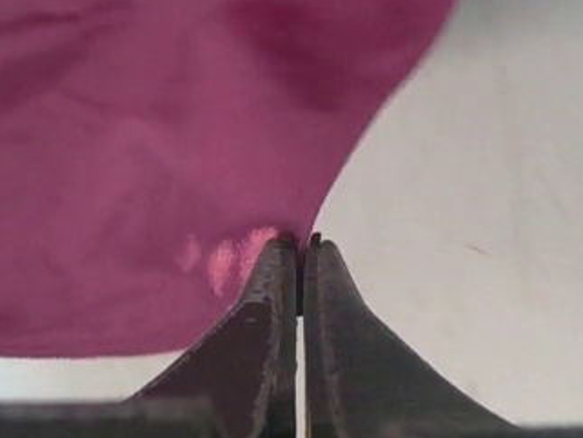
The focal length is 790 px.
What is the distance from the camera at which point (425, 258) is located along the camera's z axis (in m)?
0.34

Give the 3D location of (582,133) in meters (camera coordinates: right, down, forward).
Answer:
(0.111, -0.033, 0.293)

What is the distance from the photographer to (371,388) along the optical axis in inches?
3.25

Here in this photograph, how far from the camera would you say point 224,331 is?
10.0 cm

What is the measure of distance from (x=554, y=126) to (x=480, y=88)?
0.03 m

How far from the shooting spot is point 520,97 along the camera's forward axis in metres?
0.30

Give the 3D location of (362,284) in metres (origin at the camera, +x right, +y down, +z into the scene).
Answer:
(0.032, 0.029, 0.356)

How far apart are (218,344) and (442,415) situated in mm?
31

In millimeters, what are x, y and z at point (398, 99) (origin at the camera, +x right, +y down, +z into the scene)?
(47, -52, 336)

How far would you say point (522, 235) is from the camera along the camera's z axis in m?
0.31

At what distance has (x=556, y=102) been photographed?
0.976 feet

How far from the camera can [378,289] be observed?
351 mm

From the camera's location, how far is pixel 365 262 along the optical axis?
35.4 centimetres

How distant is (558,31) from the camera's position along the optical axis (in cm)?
29.4
